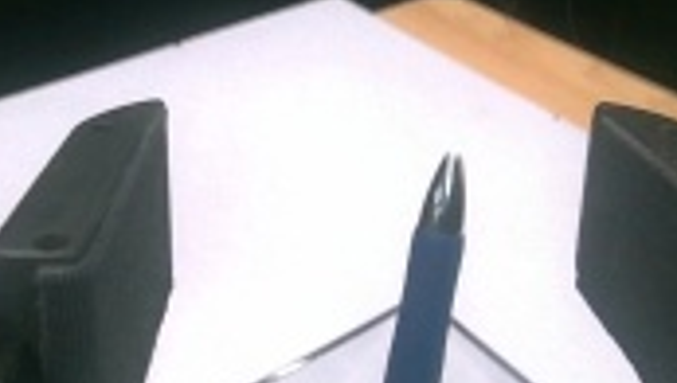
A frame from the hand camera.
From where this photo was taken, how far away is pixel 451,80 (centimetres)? 49.6
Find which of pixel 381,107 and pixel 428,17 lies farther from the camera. pixel 428,17
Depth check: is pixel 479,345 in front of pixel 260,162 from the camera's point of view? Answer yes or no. yes
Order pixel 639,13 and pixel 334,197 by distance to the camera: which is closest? pixel 334,197
